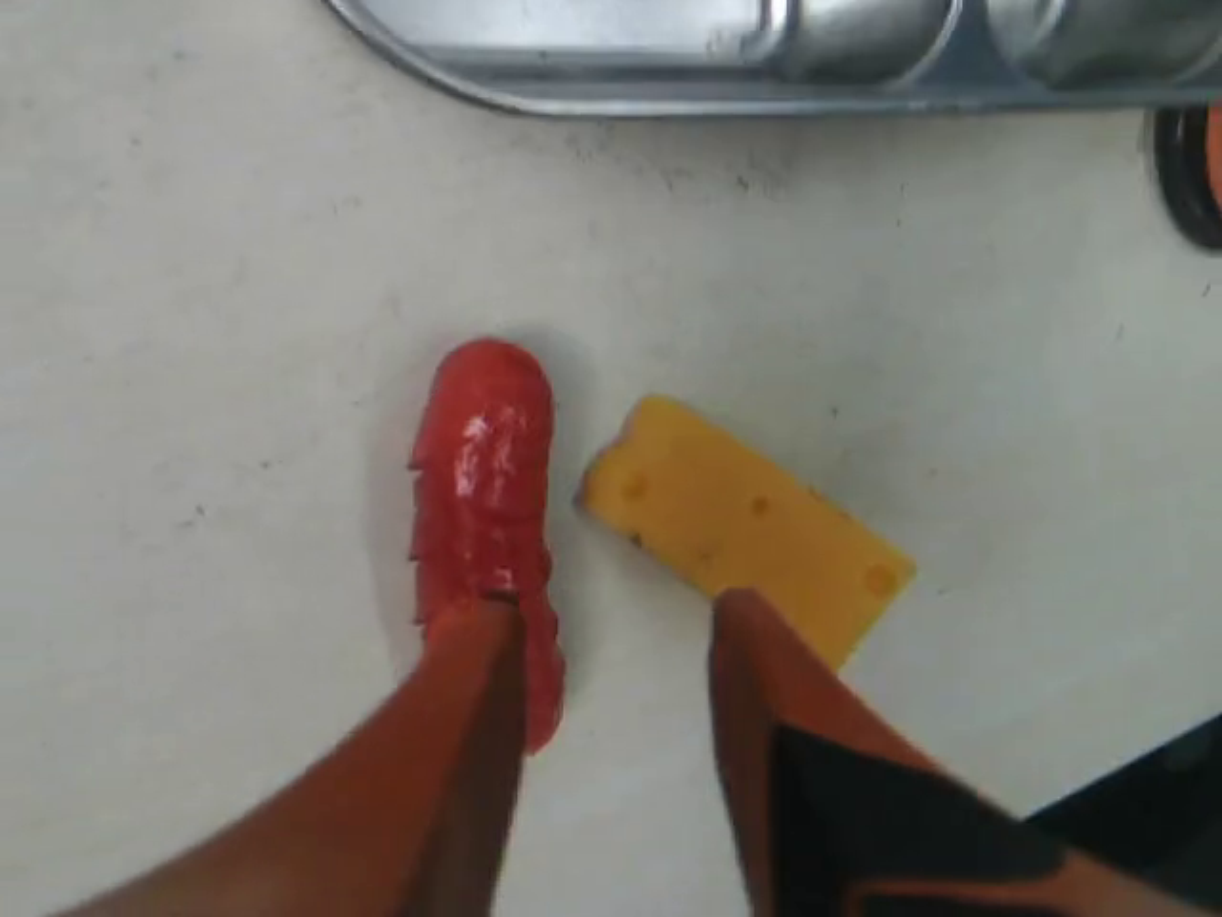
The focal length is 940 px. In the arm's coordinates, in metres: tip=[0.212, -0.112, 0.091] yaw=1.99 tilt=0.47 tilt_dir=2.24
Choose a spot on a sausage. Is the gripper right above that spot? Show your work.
Sausage: pixel (487, 478)
Going straight down, the gripper lands at: (446, 492)
Offset right in the picture ≈ 0.008 m
Offset up in the picture ≈ 0.002 m
Picture right, in the arm's axes = (cos(yaw), sin(yaw)) = (cos(1.99), sin(1.99)) = (-0.407, 0.913)
Picture up, in the arm's axes = (-sin(yaw), cos(yaw)) = (-0.913, -0.407)
Move = offset right · picture right + offset up · picture up = 0.008 · (-0.407, 0.913) + 0.002 · (-0.913, -0.407) = (-0.005, 0.006) m
Goal = tip + move = (0.212, -0.112) + (-0.005, 0.006) = (0.207, -0.106) m
Length of the move = √((-0.005)² + 0.006²) = 0.008 m
Lined up (within 0.02 m)? 0.008 < 0.02, so yes
